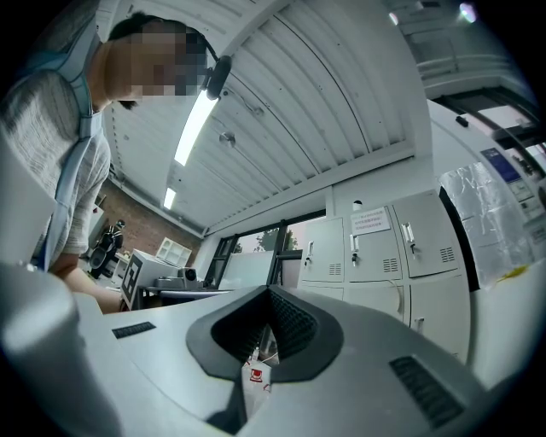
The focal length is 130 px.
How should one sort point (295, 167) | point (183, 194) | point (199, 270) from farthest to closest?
point (199, 270) > point (183, 194) > point (295, 167)

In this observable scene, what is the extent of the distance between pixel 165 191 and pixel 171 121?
1529 mm

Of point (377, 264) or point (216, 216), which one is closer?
point (377, 264)

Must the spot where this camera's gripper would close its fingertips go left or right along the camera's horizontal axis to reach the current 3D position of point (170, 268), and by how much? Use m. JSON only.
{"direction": "left", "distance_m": 0.128}

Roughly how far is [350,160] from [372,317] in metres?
1.895

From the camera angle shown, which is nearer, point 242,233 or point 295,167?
point 295,167

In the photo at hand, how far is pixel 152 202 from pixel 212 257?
269.4 cm

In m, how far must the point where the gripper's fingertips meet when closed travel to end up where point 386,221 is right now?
0.800

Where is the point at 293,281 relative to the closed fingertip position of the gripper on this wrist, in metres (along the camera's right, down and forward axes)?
(0.353, 0.766, 1.600)

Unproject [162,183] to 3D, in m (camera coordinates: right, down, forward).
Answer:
(-2.720, -0.999, 2.663)

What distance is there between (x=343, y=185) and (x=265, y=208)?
1378mm

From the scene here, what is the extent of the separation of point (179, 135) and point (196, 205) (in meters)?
2.027

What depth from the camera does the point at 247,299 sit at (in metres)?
0.089

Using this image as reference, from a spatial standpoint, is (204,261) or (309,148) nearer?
(309,148)

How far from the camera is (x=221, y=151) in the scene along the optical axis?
5.725 ft

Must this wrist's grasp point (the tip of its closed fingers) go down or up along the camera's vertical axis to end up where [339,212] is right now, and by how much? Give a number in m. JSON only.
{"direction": "up", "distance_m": 0.176}

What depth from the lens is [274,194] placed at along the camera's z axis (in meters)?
2.303

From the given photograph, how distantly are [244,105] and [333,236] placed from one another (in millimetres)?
1613

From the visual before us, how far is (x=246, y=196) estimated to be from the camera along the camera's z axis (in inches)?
100.07

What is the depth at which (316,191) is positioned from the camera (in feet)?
5.711

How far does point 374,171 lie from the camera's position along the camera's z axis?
48.02 inches

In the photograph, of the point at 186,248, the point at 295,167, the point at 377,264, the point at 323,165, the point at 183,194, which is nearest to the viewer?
the point at 377,264

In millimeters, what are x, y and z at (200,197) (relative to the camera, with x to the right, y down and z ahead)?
(-1668, -622, 2906)

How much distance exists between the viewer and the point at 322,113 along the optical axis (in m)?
1.062

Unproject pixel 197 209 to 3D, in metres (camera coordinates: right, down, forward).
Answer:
(-2.096, -0.394, 3.479)

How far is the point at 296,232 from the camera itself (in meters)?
2.079

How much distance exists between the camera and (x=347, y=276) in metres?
0.589
